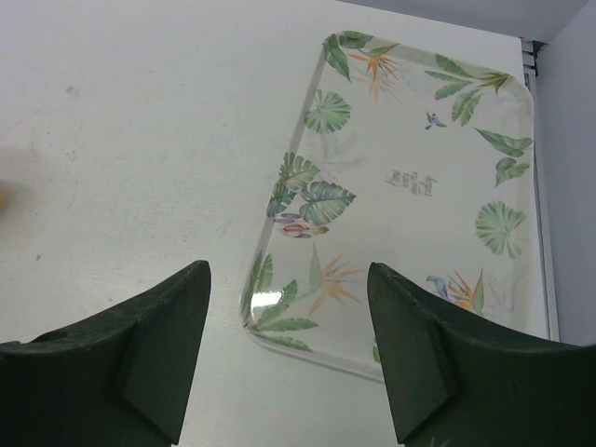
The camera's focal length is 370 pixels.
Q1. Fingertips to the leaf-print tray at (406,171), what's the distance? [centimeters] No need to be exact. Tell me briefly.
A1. The straight-line distance between the gripper tips and the leaf-print tray at (406,171) is 35 cm.

